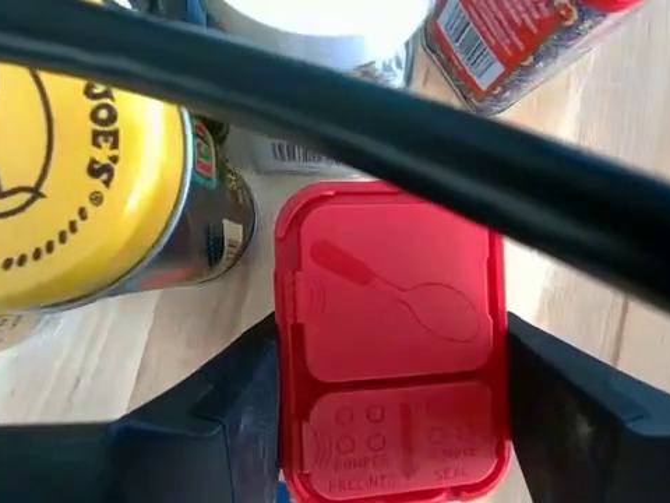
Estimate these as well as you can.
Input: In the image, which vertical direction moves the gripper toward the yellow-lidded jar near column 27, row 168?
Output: up
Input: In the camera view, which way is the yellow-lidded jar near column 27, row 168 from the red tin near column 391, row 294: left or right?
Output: left
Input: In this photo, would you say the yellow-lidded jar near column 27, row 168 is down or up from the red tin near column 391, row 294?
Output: up
